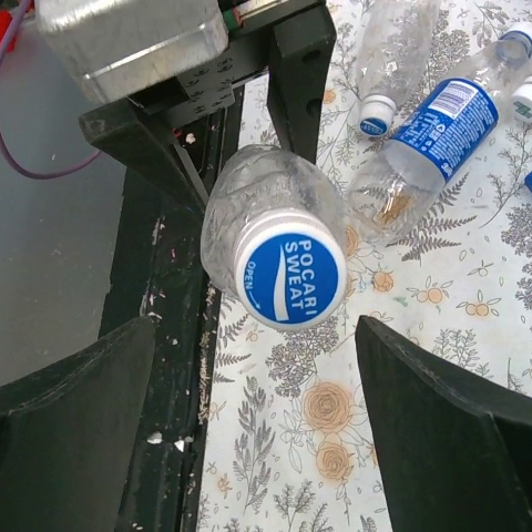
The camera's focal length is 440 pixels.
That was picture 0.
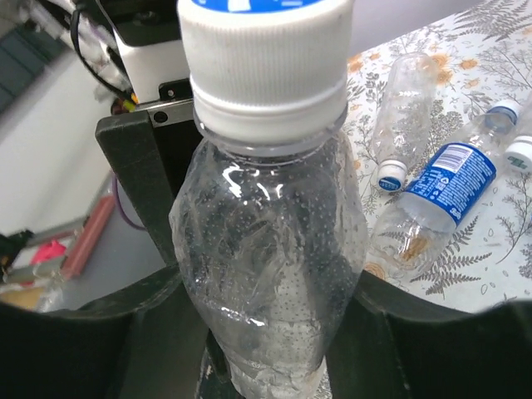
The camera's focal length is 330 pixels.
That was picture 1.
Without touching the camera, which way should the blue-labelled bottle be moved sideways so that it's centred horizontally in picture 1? left
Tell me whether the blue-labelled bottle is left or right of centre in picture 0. right
